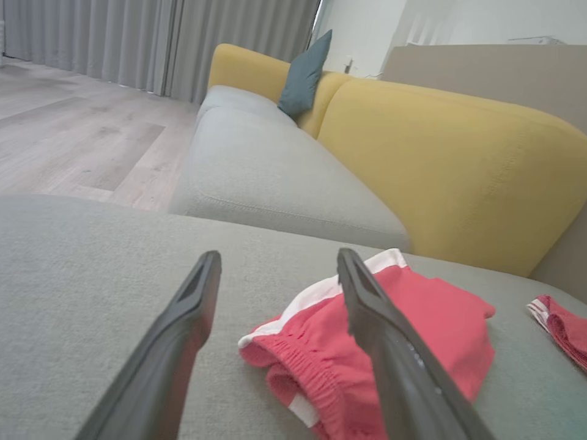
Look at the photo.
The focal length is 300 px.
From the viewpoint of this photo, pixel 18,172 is 1.026 m away.
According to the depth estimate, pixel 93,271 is 0.258 m from the camera.
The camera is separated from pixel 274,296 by 0.297 m.
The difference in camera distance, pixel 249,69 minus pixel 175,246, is 2.241 m.
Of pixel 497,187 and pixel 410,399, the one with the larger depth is pixel 497,187.
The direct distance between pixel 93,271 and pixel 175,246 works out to 0.088 m.
